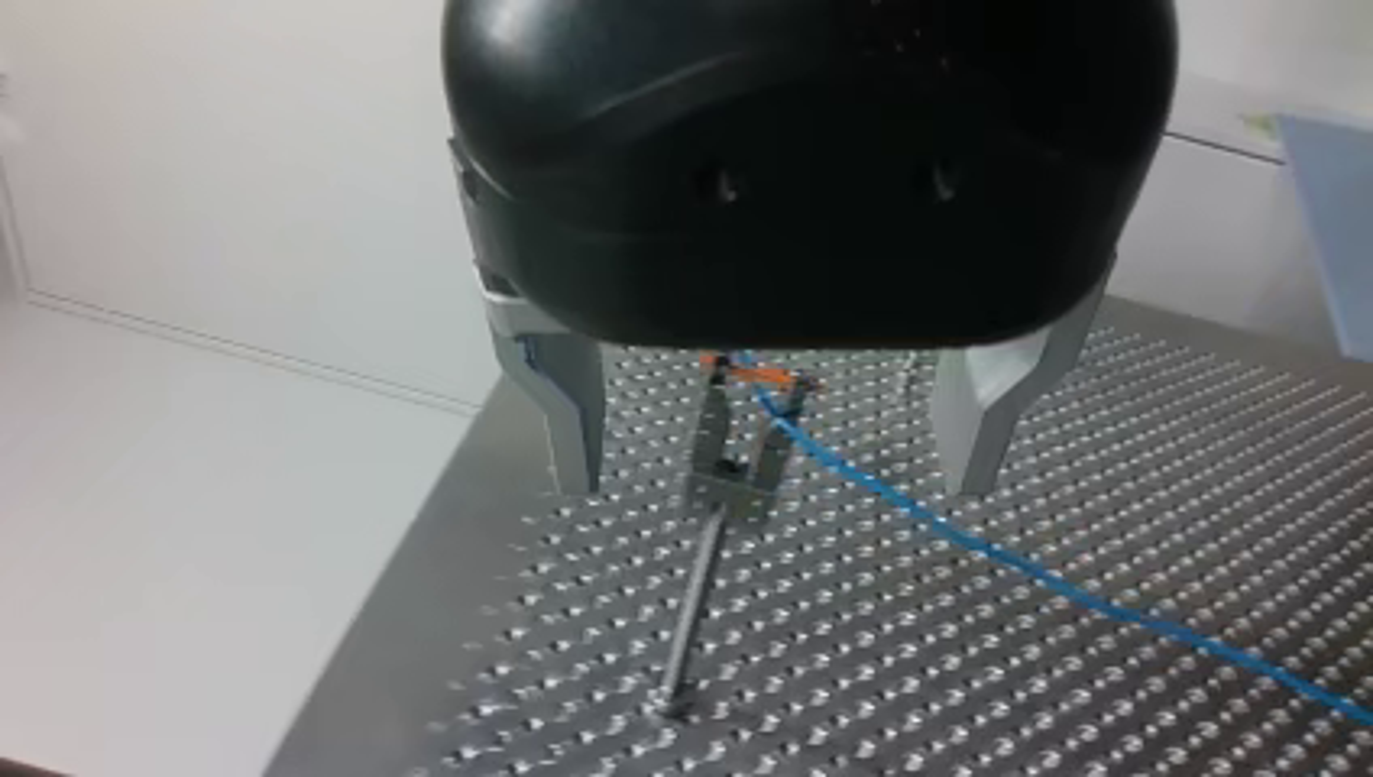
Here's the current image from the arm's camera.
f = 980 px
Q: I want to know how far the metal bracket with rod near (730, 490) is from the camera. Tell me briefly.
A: That's 12.9 in.
